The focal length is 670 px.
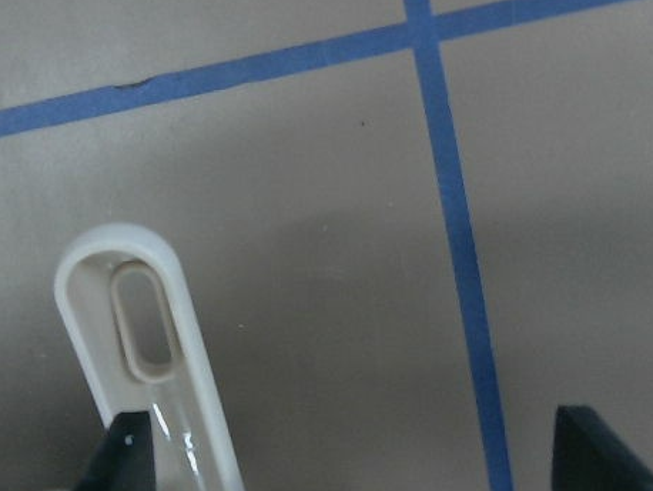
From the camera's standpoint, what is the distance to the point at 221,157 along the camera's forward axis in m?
0.255

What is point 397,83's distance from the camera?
0.254 metres

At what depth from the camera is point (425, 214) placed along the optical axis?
0.261 meters

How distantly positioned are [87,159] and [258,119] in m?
0.068

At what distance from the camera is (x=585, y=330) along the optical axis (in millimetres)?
270

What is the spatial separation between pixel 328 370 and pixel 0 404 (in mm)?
133

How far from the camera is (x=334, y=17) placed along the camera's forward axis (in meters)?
0.251

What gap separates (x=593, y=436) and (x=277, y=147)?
6.45 inches

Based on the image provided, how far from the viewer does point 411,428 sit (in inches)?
10.72

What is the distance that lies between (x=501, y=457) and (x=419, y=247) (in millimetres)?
94

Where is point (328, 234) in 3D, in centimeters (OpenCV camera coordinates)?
(0.1, -0.4, 26.1)

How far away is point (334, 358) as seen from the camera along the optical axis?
10.53 inches

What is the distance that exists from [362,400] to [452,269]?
0.210 feet

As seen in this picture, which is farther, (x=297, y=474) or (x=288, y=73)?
(x=297, y=474)

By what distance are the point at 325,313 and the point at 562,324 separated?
9.5cm

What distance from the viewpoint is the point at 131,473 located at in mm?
125

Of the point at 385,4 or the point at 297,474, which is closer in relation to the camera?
the point at 385,4

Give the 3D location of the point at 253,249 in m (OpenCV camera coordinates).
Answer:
(-0.029, 0.001, 0.260)

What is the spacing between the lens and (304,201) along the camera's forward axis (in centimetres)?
25.9

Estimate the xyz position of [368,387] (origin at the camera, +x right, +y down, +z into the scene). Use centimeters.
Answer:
(1.7, 5.7, 26.9)
